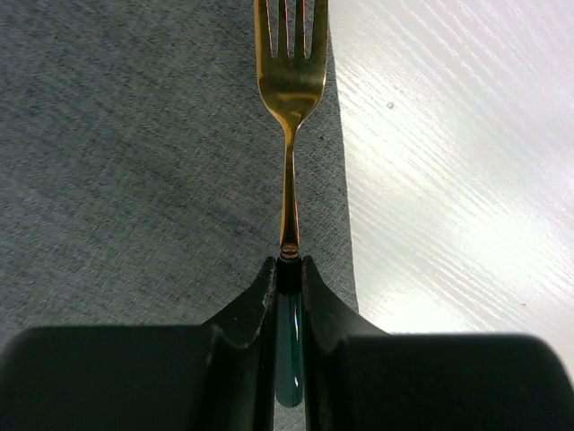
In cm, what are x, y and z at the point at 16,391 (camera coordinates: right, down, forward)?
(-2.5, 1.6, 3.1)

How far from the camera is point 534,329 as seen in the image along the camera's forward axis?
0.743 feet

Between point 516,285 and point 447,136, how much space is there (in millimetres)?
108

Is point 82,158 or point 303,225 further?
point 303,225

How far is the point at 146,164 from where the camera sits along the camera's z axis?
0.486ft

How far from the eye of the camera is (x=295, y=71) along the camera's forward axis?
12.2 centimetres

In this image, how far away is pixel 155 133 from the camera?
0.14m

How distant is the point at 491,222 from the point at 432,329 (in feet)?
0.23

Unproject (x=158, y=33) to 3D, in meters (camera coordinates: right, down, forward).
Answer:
(-0.051, -0.070, 0.133)

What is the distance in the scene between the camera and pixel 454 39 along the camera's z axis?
15.5 centimetres

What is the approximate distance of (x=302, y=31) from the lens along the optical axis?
11.9cm

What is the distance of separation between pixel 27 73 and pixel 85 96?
20mm

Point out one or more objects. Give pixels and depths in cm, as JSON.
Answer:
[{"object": "napkin", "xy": [134, 162], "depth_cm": 14.7}, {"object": "fork", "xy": [289, 90], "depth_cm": 12.3}]

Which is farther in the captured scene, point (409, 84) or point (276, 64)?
point (409, 84)

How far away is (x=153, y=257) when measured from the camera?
0.16 metres

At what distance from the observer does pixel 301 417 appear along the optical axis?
0.21m

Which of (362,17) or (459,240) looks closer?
(362,17)

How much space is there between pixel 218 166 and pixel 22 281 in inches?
3.97
